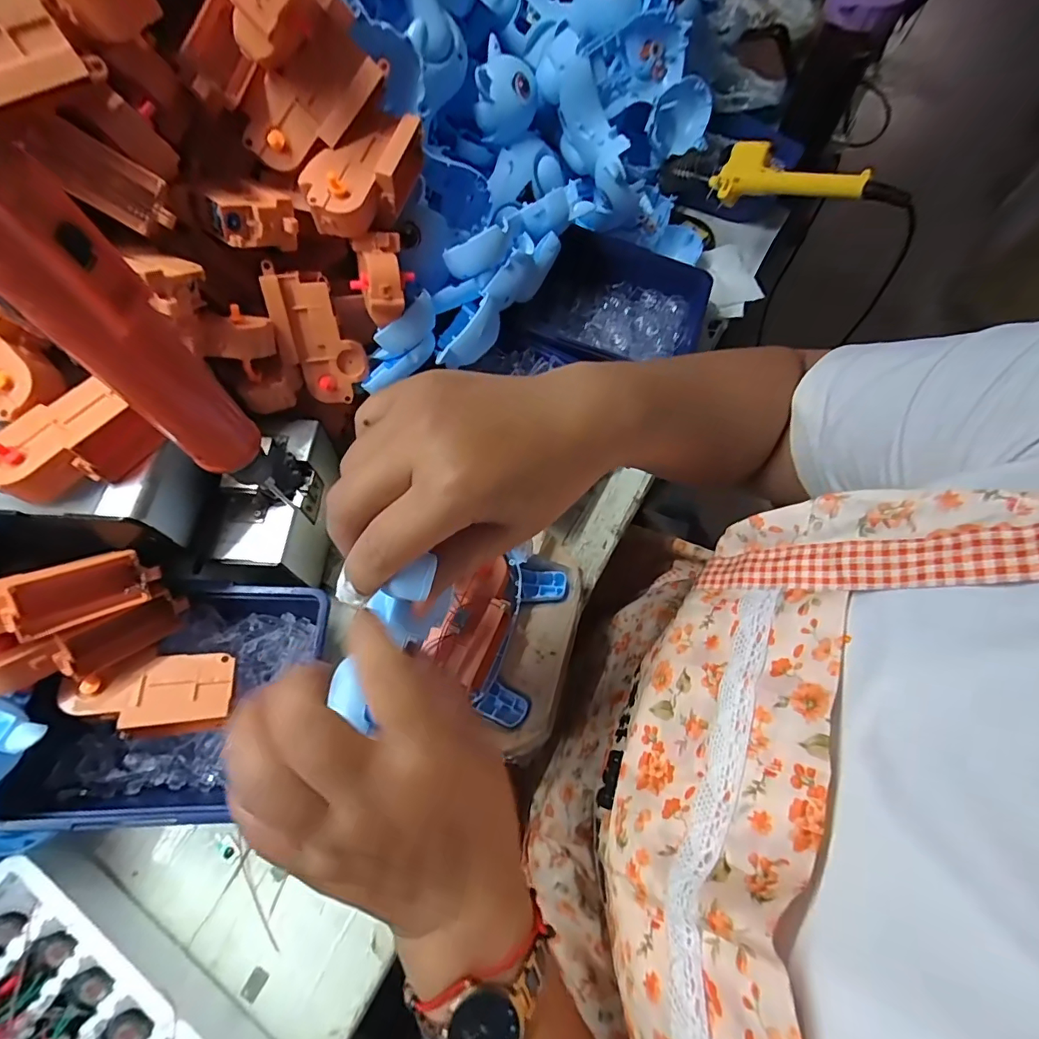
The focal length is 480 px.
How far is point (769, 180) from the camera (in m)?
0.426
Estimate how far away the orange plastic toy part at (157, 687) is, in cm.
30.9
